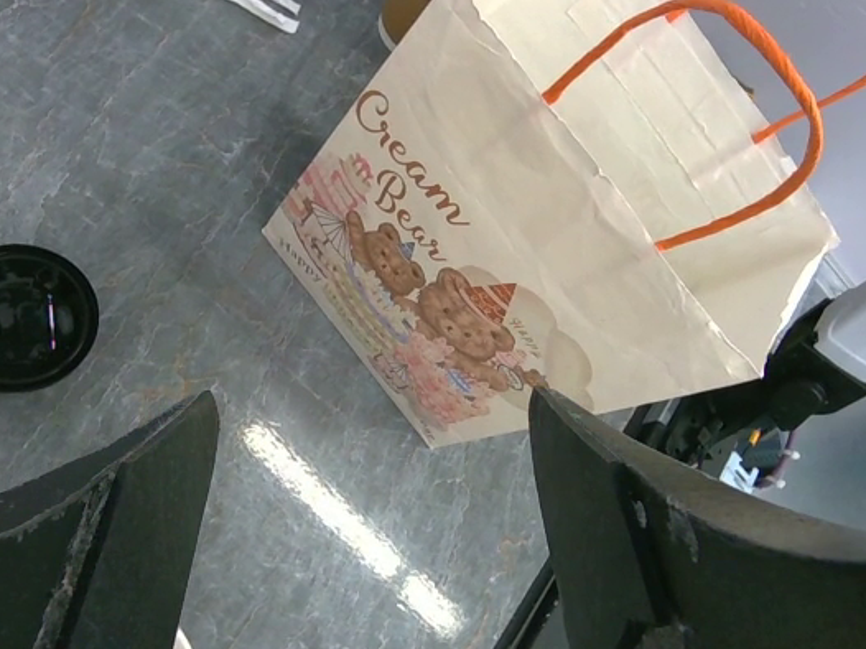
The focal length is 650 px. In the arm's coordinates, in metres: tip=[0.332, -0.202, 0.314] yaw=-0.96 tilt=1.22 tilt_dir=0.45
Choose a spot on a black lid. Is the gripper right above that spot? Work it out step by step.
Black lid: pixel (12, 315)
Going straight down, the gripper lands at: (192, 487)
Gap right in the image ≈ -0.117 m
Gap up in the image ≈ 0.099 m
Image right, in the arm's axes = (cos(yaw), sin(yaw)) = (cos(-0.96), sin(-0.96)) = (0.574, -0.819)
Image up, in the arm's axes = (-sin(yaw), cos(yaw)) = (0.819, 0.574)
Move = gap right × image right + gap up × image up = -0.117 × (0.574, -0.819) + 0.099 × (0.819, 0.574) = (0.014, 0.153) m
Goal = tip + move = (0.332, -0.202) + (0.014, 0.153) = (0.346, -0.049) m
Length of the move = √(0.014² + 0.153²) = 0.154 m
Lined up (within 0.02 m)? 0.154 ≥ 0.02, so no
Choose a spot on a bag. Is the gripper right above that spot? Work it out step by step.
Bag: pixel (590, 241)
Going straight down, the gripper lands at: (192, 487)
Gap right in the image ≈ 0.125 m
Gap up in the image ≈ 0.088 m
Image right, in the arm's axes = (cos(yaw), sin(yaw)) = (cos(-0.96), sin(-0.96)) = (0.574, -0.819)
Image up, in the arm's axes = (-sin(yaw), cos(yaw)) = (0.819, 0.574)
Move = gap right × image right + gap up × image up = 0.125 × (0.574, -0.819) + 0.088 × (0.819, 0.574) = (0.144, -0.052) m
Goal = tip + move = (0.332, -0.202) + (0.144, -0.052) = (0.476, -0.254) m
Length of the move = √(0.144² + (-0.052)²) = 0.153 m
Lined up (within 0.02 m)? 0.153 ≥ 0.02, so no
